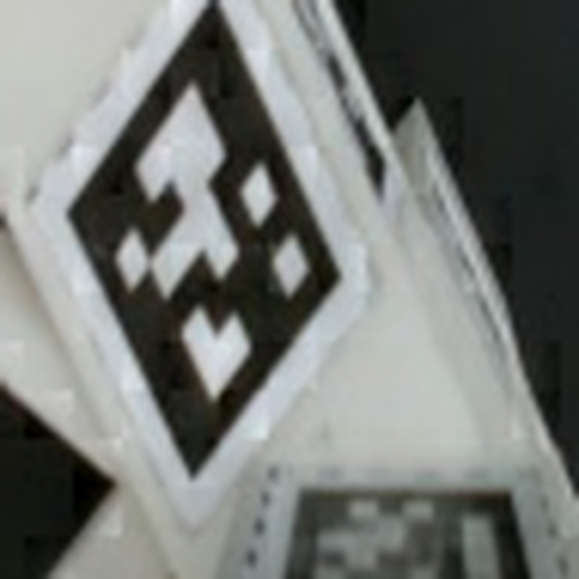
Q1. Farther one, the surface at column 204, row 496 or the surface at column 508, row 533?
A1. That's the surface at column 204, row 496.

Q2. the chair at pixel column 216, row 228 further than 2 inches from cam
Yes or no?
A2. yes

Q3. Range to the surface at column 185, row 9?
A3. About 3.9 inches from the camera.

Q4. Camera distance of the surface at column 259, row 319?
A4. Its depth is about 4.0 inches.

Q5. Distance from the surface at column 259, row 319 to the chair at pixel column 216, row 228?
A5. Best guess: 0.3 inches.

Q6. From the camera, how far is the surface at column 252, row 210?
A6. Close to 4.0 inches.

